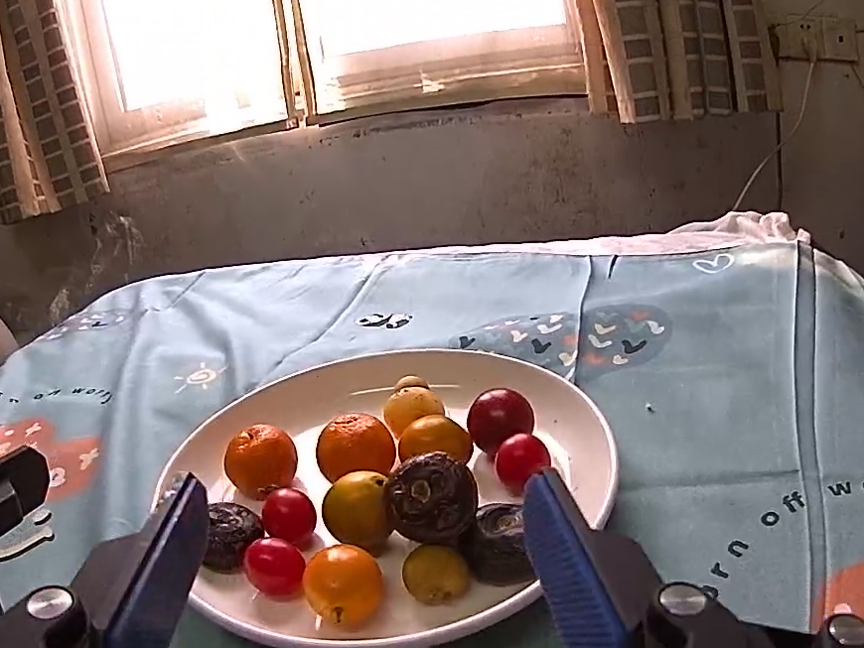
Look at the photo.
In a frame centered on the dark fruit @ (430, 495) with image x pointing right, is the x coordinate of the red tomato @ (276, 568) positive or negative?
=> Negative.
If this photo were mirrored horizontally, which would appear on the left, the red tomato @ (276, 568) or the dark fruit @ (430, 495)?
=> The dark fruit.
